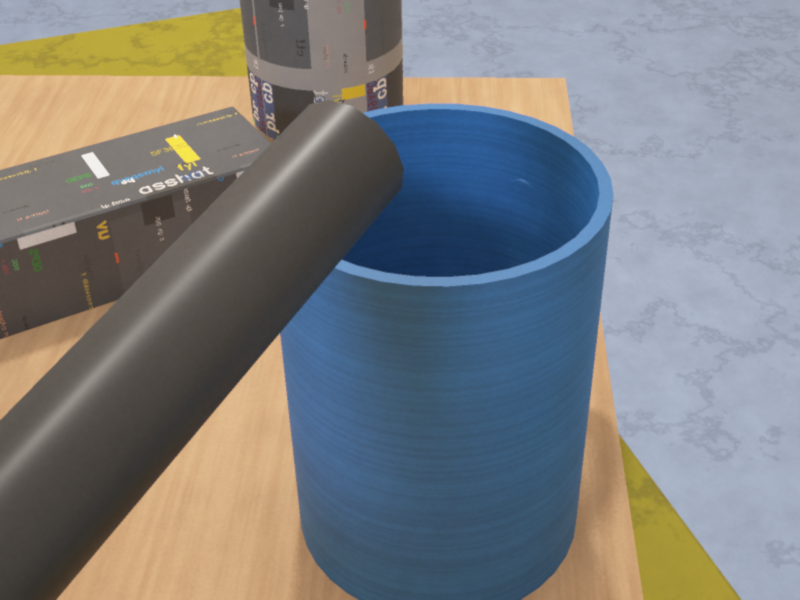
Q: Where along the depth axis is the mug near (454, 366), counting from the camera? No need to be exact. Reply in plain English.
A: Around 23 centimeters.
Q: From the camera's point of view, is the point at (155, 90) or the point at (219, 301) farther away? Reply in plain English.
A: The point at (155, 90).
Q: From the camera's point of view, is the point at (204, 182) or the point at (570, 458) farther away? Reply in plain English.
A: The point at (204, 182) is further away.
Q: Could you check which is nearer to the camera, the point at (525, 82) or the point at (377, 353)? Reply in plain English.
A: That would be the point at (377, 353).
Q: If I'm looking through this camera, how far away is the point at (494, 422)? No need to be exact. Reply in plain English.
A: The depth is 24 centimeters.
